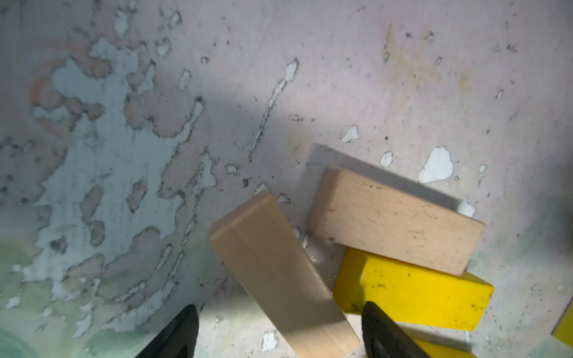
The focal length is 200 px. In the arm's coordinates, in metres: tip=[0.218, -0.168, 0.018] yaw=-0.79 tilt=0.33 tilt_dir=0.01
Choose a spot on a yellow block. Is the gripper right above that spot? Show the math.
Yellow block: at (422, 296)
Going straight down, the gripper lands at: (280, 305)
Error right in the picture ≈ 0.074 m
Error up in the picture ≈ -0.003 m
Picture right, in the arm's axes = (cos(yaw), sin(yaw)) = (cos(-0.79), sin(-0.79)) = (0.704, -0.710)
Picture up, in the arm's axes = (-sin(yaw), cos(yaw)) = (0.710, 0.704)
Move = error right × picture right + error up × picture up = 0.074 × (0.704, -0.710) + (-0.003) × (0.710, 0.704) = (0.050, -0.055) m
Target = tip + move = (0.218, -0.168) + (0.050, -0.055) = (0.268, -0.223) m
Distance to move = √(0.050² + (-0.055)²) = 0.074 m
Lined up (within 0.02 m)? 0.074 ≥ 0.02, so no
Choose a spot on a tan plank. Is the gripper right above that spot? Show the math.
Tan plank: at (365, 215)
Going straight down, the gripper lands at: (280, 305)
Error right in the picture ≈ 0.037 m
Error up in the picture ≈ 0.040 m
Picture right, in the arm's axes = (cos(yaw), sin(yaw)) = (cos(-0.79), sin(-0.79)) = (0.704, -0.710)
Picture up, in the arm's axes = (-sin(yaw), cos(yaw)) = (0.710, 0.704)
Move = error right × picture right + error up × picture up = 0.037 × (0.704, -0.710) + 0.040 × (0.710, 0.704) = (0.054, 0.002) m
Target = tip + move = (0.218, -0.168) + (0.054, 0.002) = (0.272, -0.166) m
Distance to move = √(0.054² + 0.002²) = 0.054 m
Lined up (within 0.02 m)? 0.054 ≥ 0.02, so no
